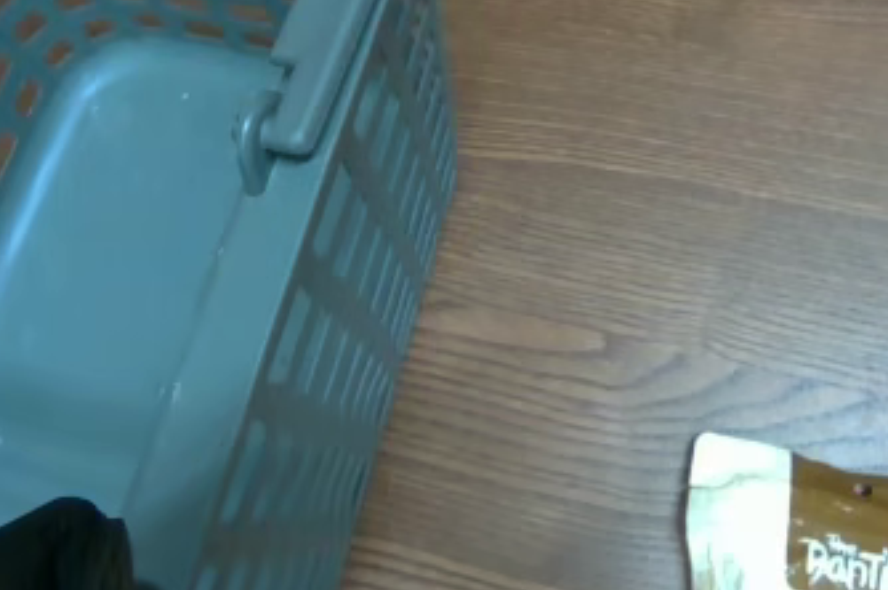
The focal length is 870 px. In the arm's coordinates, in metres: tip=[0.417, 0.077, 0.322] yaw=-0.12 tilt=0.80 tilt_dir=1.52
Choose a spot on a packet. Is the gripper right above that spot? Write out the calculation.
Packet: at (820, 540)
Where the gripper would land: (572, 553)
Offset right in the image ≈ 0.106 m
Offset up in the image ≈ 0.005 m
Image right, in the arm's axes = (cos(yaw), sin(yaw)) = (cos(-0.12), sin(-0.12)) = (0.993, -0.120)
Image up, in the arm's axes = (-sin(yaw), cos(yaw)) = (0.120, 0.993)
Move = offset right × image right + offset up × image up = 0.106 × (0.993, -0.120) + 0.005 × (0.120, 0.993) = (0.106, -0.008) m
New position = tip + move = (0.417, 0.077) + (0.106, -0.008) = (0.523, 0.069) m
Length of the move = √(0.106² + (-0.008)²) = 0.106 m
Lined up (within 0.02 m)? 0.106 ≥ 0.02, so no
